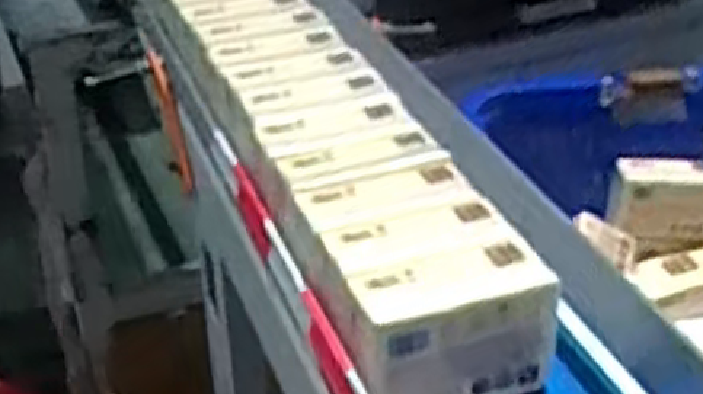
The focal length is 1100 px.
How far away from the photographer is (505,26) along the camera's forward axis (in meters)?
1.52

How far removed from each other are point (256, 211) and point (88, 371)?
0.76 metres

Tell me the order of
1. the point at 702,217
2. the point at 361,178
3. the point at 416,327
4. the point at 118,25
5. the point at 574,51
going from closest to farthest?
1. the point at 416,327
2. the point at 361,178
3. the point at 118,25
4. the point at 702,217
5. the point at 574,51

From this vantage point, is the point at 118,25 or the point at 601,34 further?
the point at 601,34

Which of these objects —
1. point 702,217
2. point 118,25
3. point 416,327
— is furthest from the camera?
point 702,217

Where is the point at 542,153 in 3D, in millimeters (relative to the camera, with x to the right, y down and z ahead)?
(241, -55, 1401)

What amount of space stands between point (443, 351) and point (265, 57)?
1.243 feet

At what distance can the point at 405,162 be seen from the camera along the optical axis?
78.1 cm

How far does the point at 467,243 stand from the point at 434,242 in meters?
0.02

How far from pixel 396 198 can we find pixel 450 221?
0.06 m

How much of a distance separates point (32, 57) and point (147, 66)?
0.612 ft

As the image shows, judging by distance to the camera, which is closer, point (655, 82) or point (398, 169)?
point (398, 169)

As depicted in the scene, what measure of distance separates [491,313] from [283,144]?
24.2cm

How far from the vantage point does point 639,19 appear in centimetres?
160.9

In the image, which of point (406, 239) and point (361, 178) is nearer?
point (406, 239)

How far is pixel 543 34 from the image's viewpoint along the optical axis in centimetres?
154.9

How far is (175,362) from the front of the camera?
1.46 meters

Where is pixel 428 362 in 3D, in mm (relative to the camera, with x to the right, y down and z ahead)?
(45, 97, 651)

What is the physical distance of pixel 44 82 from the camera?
122.3 cm

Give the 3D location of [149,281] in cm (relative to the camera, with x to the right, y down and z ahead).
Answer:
(-25.5, 10.7, 138.5)

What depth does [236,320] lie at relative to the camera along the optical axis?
107.4 cm

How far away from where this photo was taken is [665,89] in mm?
1380

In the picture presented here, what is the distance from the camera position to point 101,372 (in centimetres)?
147.4
